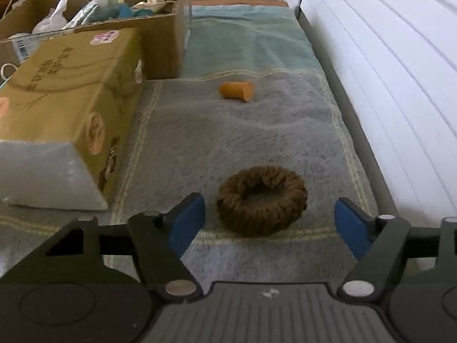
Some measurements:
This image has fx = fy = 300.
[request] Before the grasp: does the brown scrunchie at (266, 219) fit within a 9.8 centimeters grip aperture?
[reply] yes
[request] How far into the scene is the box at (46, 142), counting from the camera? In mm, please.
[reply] 117 millimeters
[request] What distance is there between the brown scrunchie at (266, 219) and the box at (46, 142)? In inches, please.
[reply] 4.6 inches
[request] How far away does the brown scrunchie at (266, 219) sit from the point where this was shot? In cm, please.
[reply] 14.4 centimeters
